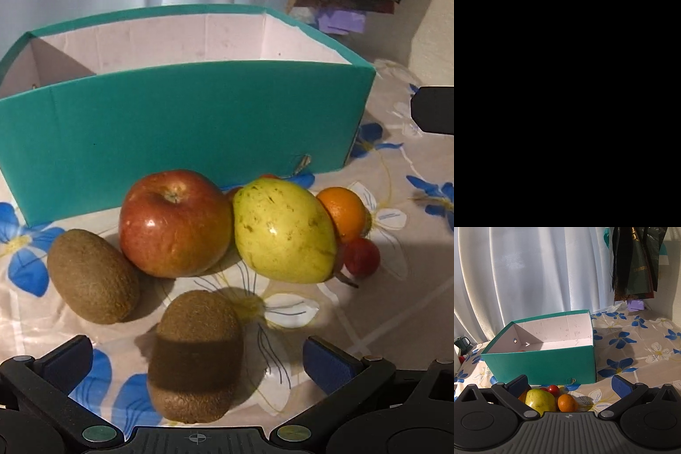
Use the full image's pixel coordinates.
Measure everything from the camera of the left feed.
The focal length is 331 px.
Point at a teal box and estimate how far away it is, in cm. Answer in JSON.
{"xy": [178, 143], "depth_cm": 21.3}
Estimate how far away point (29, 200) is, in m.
0.215
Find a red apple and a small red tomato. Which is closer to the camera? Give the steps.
Red apple: at (176, 223), depth ≈ 17.1 cm
Small red tomato: at (362, 256), depth ≈ 20.1 cm
Depths: 17.1 < 20.1
Answer: red apple
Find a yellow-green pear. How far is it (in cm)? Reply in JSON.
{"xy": [284, 231], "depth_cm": 17.1}
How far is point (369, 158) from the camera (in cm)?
29.6
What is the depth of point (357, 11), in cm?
37.0
